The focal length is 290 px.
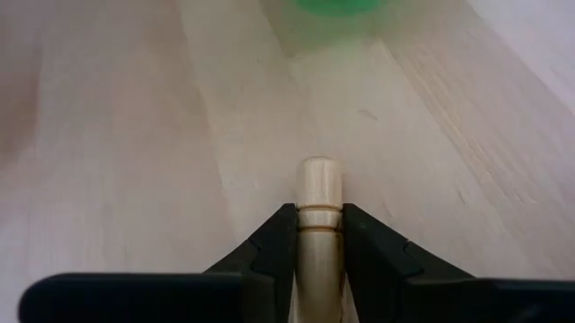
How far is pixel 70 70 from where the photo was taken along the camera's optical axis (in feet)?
0.579

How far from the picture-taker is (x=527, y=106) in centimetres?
11.5

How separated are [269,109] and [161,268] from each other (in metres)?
0.082

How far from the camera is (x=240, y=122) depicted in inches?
5.43

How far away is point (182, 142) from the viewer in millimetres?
139

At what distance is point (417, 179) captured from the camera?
112 millimetres

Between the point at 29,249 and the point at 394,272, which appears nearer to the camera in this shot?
the point at 394,272

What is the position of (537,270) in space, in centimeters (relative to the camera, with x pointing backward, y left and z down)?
(-9.3, -8.1, 3.5)

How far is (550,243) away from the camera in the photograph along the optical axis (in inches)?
3.73

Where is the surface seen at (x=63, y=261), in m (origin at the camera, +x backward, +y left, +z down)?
(-0.125, 0.096, 0.043)

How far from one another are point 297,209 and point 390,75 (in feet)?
0.251

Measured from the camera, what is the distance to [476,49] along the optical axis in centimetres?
13.0

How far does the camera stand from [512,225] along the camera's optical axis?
9.9 cm

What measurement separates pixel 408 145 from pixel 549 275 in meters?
0.061

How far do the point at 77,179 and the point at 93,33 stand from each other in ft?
0.337

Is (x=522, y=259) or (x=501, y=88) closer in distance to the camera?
(x=522, y=259)

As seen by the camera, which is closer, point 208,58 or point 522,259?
point 522,259

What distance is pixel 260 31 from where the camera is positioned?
16.0 cm

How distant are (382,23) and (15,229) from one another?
0.201 m

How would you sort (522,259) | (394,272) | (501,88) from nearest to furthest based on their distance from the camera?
(394,272) < (522,259) < (501,88)

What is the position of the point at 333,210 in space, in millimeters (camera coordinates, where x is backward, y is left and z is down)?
(-97, -15, 16)

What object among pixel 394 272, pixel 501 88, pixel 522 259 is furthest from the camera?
pixel 501 88

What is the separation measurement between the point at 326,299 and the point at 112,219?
3.92 inches
